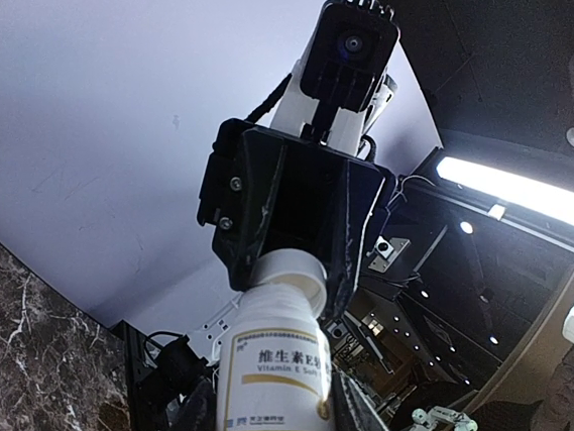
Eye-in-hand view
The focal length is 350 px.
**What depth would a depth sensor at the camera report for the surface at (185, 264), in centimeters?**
roughly 72.4 cm

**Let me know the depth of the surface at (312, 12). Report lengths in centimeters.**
roughly 65.6 cm

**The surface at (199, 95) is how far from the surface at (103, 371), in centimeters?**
roughly 53.2 cm

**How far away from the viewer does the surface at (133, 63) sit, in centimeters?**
roughly 54.8 cm

